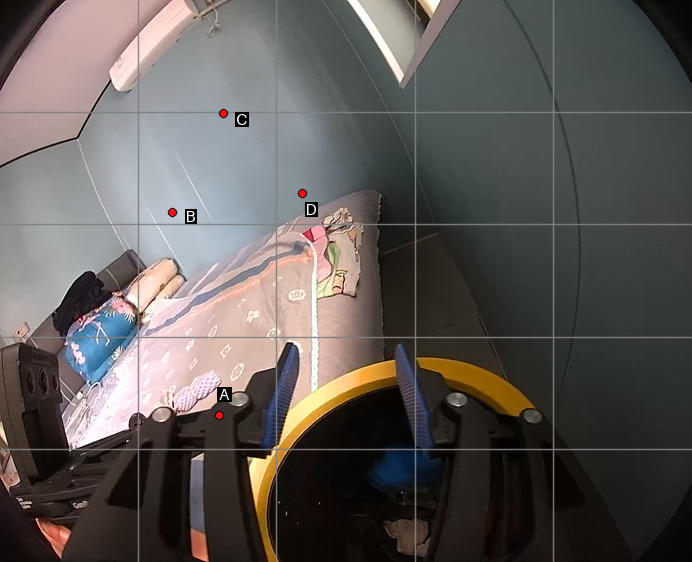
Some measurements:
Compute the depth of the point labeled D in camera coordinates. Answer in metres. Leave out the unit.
1.65

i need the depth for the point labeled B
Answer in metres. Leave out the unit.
1.79

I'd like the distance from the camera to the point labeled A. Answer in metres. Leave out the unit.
0.07

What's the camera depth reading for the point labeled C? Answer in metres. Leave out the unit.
1.38

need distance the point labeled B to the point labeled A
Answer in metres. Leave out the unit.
2.30

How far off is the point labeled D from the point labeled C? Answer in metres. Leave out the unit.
0.82

